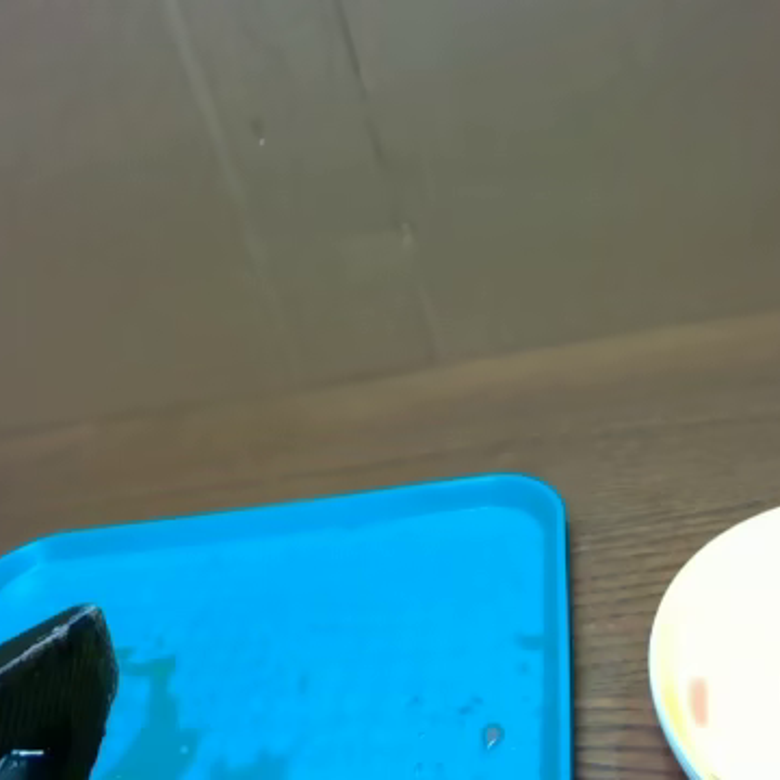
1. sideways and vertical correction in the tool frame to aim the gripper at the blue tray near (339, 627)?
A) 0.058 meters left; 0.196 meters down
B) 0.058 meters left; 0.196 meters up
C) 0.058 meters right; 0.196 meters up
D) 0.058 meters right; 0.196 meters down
A
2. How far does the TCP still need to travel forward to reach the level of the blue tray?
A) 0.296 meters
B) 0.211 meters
B
